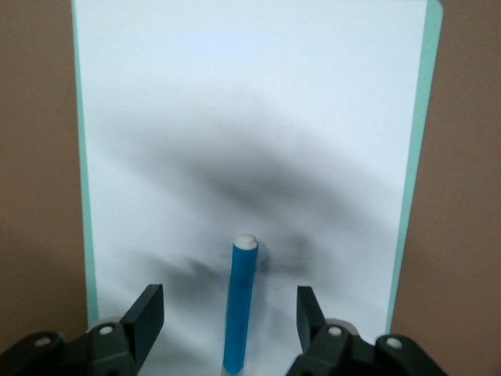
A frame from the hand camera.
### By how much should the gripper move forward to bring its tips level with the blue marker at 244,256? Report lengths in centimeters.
About 3.5 cm.

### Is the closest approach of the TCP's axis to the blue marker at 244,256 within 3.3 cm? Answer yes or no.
yes

